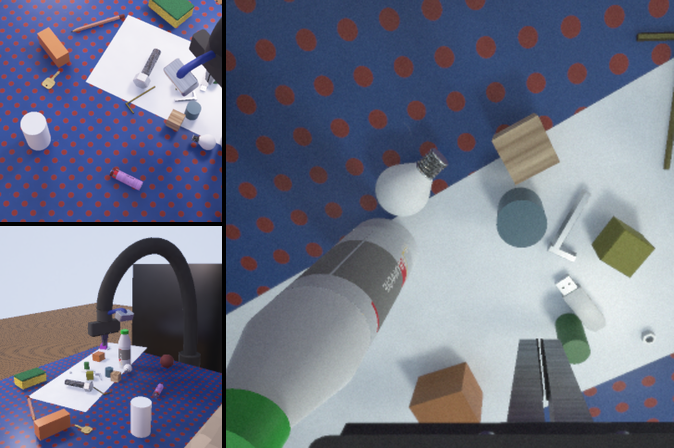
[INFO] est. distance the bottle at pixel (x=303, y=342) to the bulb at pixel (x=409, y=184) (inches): 3.9
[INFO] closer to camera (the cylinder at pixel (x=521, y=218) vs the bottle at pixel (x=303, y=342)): bottle
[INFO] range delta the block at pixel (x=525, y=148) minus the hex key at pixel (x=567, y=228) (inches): -1.4
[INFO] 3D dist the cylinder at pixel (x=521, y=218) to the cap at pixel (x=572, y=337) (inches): 3.8
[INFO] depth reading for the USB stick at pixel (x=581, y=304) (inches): 9.4
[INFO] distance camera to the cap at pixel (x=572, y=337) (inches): 8.8
